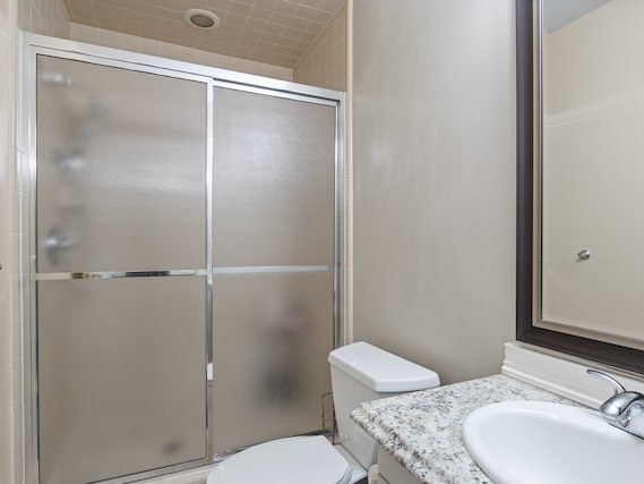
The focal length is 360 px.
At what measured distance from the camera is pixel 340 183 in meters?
1.96

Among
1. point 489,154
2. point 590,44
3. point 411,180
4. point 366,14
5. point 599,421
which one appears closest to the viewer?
point 599,421

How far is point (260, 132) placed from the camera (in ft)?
5.90

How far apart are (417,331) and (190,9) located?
6.71 ft

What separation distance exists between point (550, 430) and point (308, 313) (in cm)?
132

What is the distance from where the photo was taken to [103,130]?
1.53 meters

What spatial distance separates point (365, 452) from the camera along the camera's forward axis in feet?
4.15

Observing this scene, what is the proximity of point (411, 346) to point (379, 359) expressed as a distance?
16 centimetres

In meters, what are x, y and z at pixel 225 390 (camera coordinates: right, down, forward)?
(-0.46, 0.72, 1.73)

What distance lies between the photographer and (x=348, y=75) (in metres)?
1.90

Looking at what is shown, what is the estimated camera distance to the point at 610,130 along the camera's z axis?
0.77 meters

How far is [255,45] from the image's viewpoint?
7.72 ft

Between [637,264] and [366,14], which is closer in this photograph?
[637,264]

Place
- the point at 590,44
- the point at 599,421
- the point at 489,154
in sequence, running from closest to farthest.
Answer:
the point at 599,421
the point at 590,44
the point at 489,154

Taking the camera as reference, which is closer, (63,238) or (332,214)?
(63,238)

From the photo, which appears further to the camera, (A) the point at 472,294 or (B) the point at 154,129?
(B) the point at 154,129

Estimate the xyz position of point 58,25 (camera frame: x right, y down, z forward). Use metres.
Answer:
(-1.37, -1.13, 1.88)

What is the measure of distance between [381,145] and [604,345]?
1131 mm

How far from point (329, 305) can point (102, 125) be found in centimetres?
136

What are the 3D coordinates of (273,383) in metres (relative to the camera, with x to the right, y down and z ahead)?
(-0.25, 0.72, 1.83)

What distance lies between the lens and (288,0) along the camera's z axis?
6.20ft

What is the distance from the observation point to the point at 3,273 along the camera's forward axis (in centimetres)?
127

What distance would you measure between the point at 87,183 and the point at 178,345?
0.80 m
